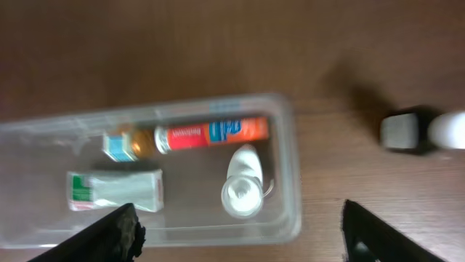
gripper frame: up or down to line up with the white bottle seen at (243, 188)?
Down.
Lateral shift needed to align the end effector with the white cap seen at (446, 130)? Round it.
Right: 17 cm.
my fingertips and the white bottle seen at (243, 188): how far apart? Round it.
10 cm.
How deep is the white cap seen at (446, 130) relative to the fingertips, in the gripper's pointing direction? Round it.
10 cm.
